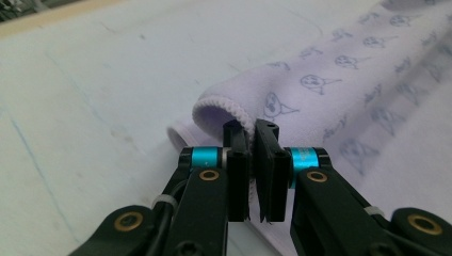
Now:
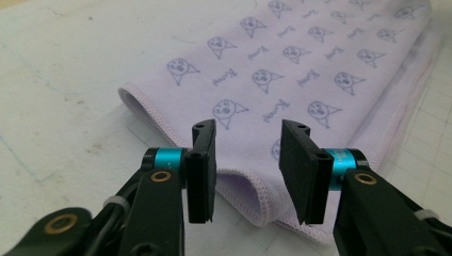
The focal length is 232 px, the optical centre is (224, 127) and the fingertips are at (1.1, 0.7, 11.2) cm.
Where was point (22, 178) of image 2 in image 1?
[61, 234]
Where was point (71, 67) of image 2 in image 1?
[120, 94]
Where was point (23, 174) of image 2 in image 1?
[62, 228]
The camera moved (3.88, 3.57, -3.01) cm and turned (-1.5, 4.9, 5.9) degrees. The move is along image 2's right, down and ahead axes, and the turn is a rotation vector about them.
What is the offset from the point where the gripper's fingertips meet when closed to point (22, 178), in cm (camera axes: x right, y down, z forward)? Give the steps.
Same point in image 1: (61, 234)
Lens distortion: small
Corrected for the turn = (61, 234) rotated by (1.5, -4.9, -5.9) degrees = (44, 251)
Disparity in y = 251 − 178 = 73 px
Pixels from centre = 251 − 127 = 124 px
Depth = (focal length × move down − pixels from centre × move ahead) ÷ disparity = (232 × 3.57 − 124 × (-3.01)) ÷ 73 = (828.24 − (-373.24)) ÷ 73 = 1201.48 ÷ 73 = 16.5 cm
Right of the camera ≈ -14.6 cm
Down from the camera ≈ 3.7 cm
Offset = (right, down, depth) − fingertips = (-14.6, 3.7, 16.5) − (1.1, 0.7, 11.2) = (-15.7, 3.0, 5.3) cm
Is that point where the fingertips would close? no
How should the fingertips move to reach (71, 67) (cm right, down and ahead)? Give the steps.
Same point in image 1: (120, 94)
Lens distortion: small
Corrected for the turn = (120, 94) rotated by (1.5, -4.9, -5.9) degrees = (91, 99)
Disparity in y = 99 − 67 = 32 px
Pixels from centre = 99 − 127 = -28 px
Depth = (focal length × move down − pixels from centre × move ahead) ÷ disparity = (232 × 3.57 − (-28) × (-3.01)) ÷ 32 = (828.24 − 84.28) ÷ 32 = 743.96 ÷ 32 = 23.2 cm
Right of the camera ≈ -15.5 cm
Down from the camera ≈ -6.0 cm
Offset = (right, down, depth) − fingertips = (-15.5, -6.0, 23.2) − (1.1, 0.7, 11.2) = (-16.6, -6.7, 12.0) cm
Is that point where the fingertips would close? no
